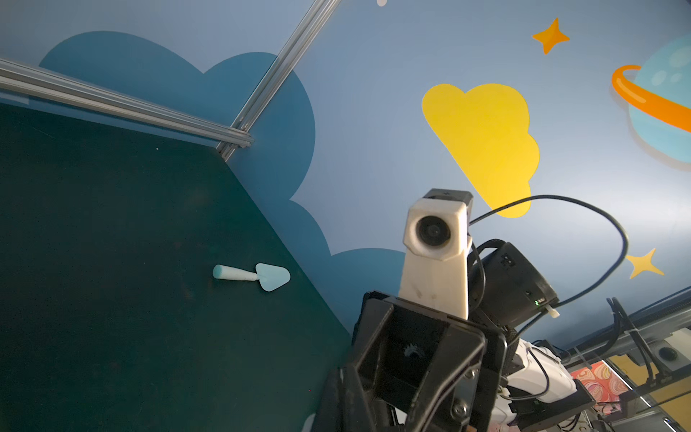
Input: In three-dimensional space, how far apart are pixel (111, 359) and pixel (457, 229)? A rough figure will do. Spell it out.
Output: Forty-two centimetres
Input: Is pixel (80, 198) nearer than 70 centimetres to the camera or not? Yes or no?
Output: Yes
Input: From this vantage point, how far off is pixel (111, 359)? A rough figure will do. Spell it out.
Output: Thirty centimetres
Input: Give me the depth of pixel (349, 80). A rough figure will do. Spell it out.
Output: Sixty-four centimetres
